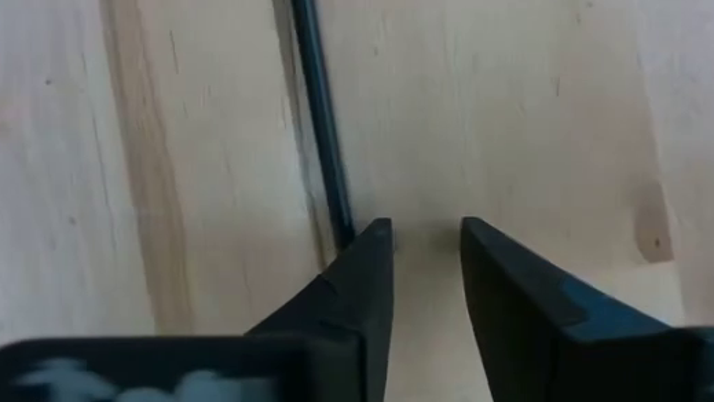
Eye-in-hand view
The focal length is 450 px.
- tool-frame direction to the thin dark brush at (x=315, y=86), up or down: up
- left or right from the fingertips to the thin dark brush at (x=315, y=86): left
